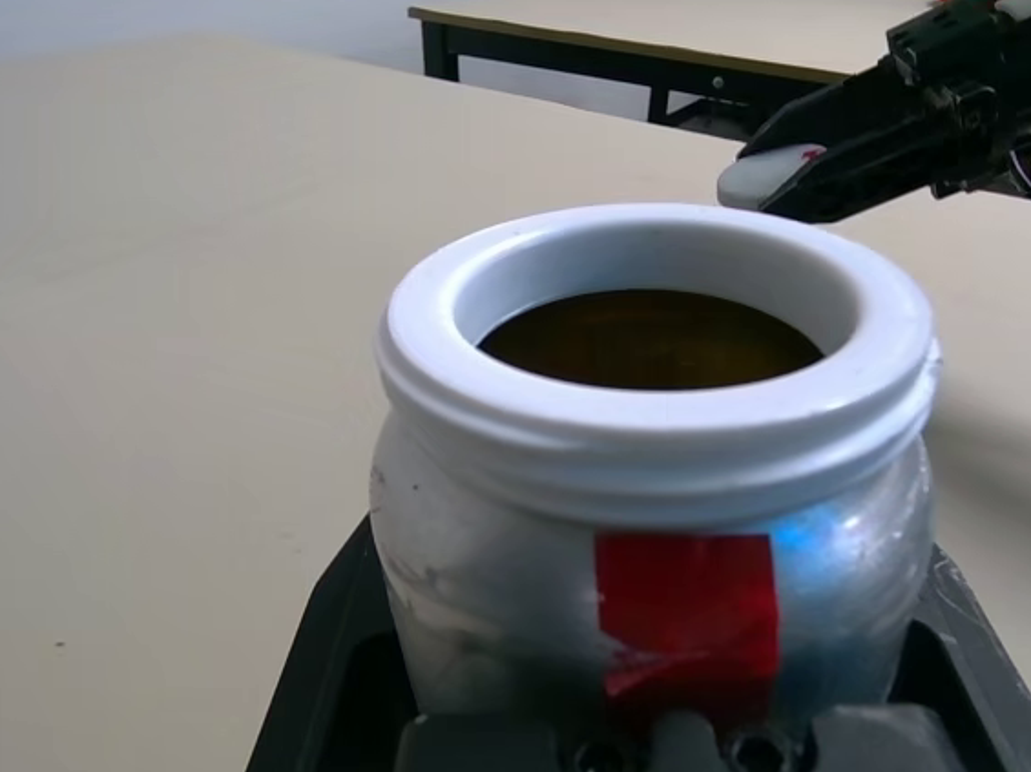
Does the medicine near (650, 502) fit in 9 cm of space side to side?
=> yes
